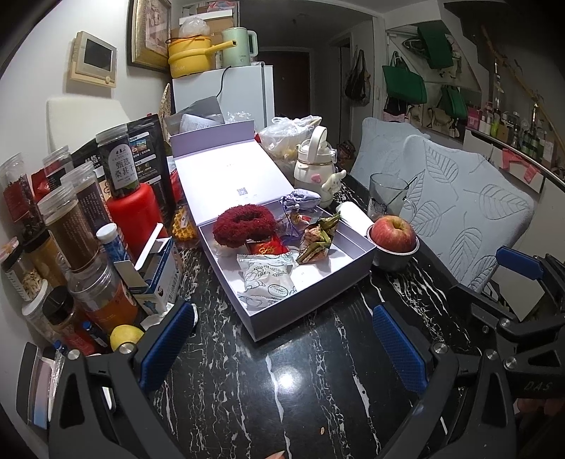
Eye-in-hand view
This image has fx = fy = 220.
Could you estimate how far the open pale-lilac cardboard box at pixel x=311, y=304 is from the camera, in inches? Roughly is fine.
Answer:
11 in
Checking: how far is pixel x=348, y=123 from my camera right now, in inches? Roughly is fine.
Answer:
102 in
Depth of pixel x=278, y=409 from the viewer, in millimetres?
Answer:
184 mm
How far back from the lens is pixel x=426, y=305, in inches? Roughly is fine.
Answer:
11 in
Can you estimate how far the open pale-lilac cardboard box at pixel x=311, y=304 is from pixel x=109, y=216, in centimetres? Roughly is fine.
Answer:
32 cm
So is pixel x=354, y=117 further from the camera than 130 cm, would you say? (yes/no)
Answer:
Yes
